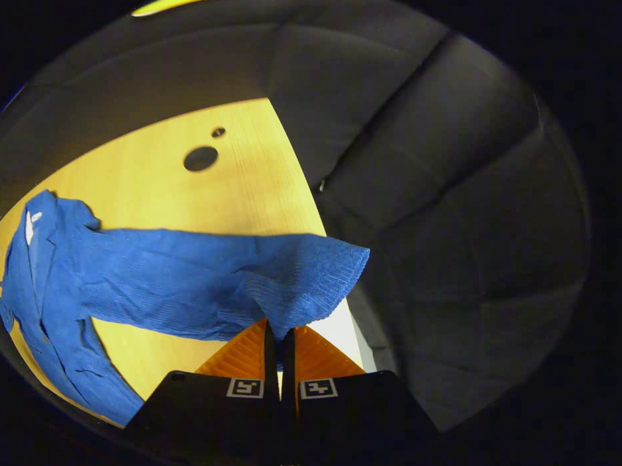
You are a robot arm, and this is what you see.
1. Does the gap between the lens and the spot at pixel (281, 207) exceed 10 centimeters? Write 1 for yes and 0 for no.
1
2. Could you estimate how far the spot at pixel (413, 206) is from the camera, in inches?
About 23.2 inches
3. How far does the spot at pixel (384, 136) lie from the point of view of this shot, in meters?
About 0.481 meters
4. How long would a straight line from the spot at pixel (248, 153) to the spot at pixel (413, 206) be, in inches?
About 20.4 inches
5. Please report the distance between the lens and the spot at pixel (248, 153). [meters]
About 0.256 meters
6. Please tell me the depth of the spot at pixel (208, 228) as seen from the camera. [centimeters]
About 21.5 centimeters
